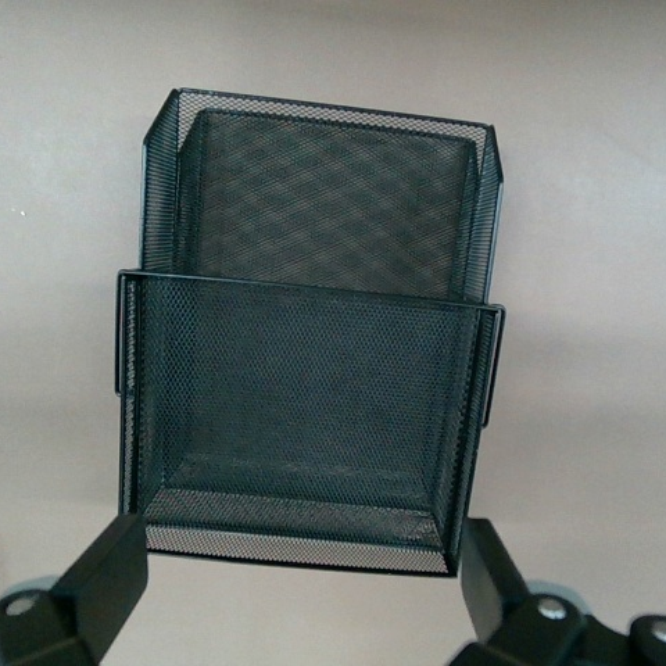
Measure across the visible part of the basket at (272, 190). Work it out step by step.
Actual size ~ 24.9 cm
Edges: (144, 178), (497, 211)
Size in the image = sqrt((497 - 144)**2 + (211 - 178)**2) = 355 px
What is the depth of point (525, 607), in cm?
10.6
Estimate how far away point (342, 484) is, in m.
0.52
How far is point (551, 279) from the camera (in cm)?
50.2
